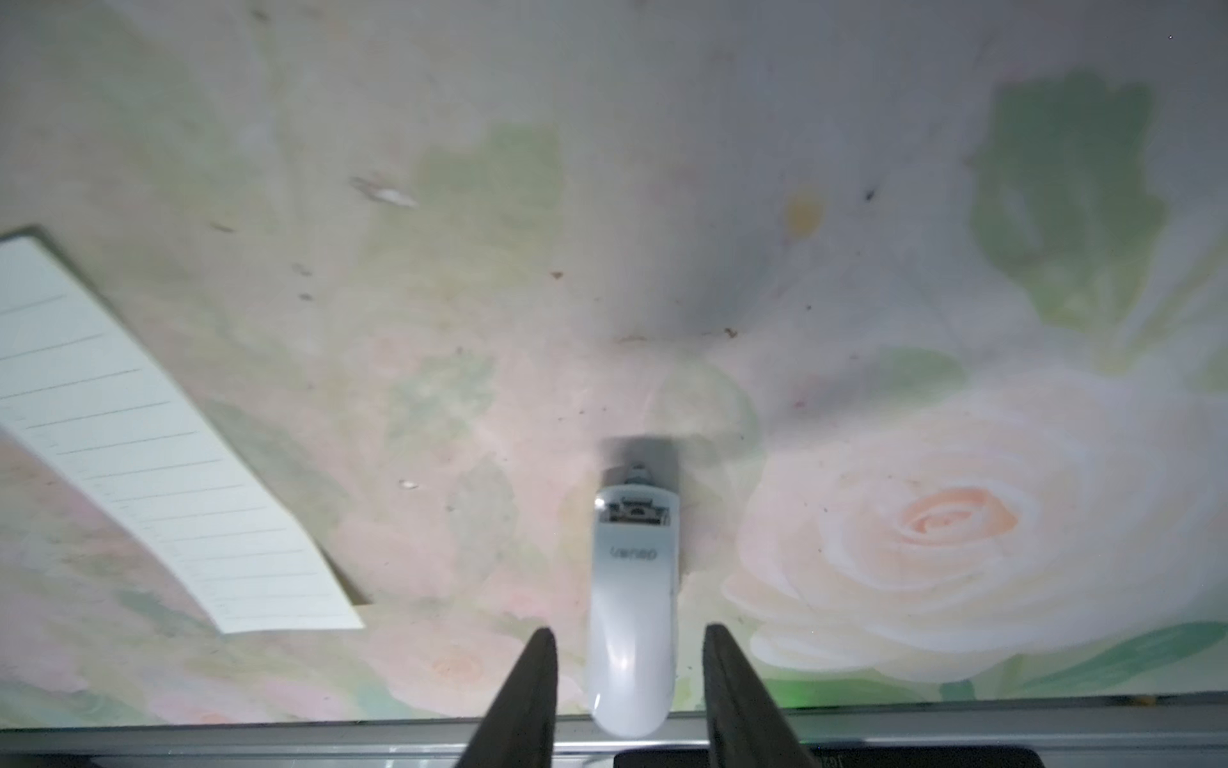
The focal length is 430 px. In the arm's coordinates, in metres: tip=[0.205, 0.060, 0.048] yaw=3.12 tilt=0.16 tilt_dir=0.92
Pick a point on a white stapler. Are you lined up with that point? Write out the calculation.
White stapler: pixel (634, 593)
Spot straight below the gripper: (626, 608)
Offset right in the picture ≈ 0.002 m
Offset up in the picture ≈ 0.002 m
Picture right, in the arm's axes = (cos(yaw), sin(yaw)) = (cos(3.12), sin(3.12)) = (-1.000, 0.022)
Picture up, in the arm's axes = (-sin(yaw), cos(yaw)) = (-0.022, -1.000)
Move = offset right × picture right + offset up × picture up = 0.002 × (-1.000, 0.022) + 0.002 × (-0.022, -1.000) = (-0.002, -0.002) m
Goal = tip + move = (0.205, 0.060) + (-0.002, -0.002) = (0.203, 0.058) m
Length of the move = √((-0.002)² + (-0.002)²) = 0.003 m
Lined up (within 0.02 m)? 0.003 < 0.02, so yes
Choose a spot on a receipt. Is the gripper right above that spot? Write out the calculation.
Receipt: pixel (151, 452)
Spot straight below the gripper: (626, 608)
Offset right in the picture ≈ -0.150 m
Offset up in the picture ≈ 0.008 m
Picture right, in the arm's axes = (cos(yaw), sin(yaw)) = (cos(3.12), sin(3.12)) = (-1.000, 0.022)
Picture up, in the arm's axes = (-sin(yaw), cos(yaw)) = (-0.022, -1.000)
Move = offset right × picture right + offset up × picture up = -0.150 × (-1.000, 0.022) + 0.008 × (-0.022, -1.000) = (0.150, -0.011) m
Goal = tip + move = (0.205, 0.060) + (0.150, -0.011) = (0.355, 0.049) m
Length of the move = √(0.150² + (-0.011)²) = 0.150 m
Lined up (within 0.02 m)? 0.150 ≥ 0.02, so no
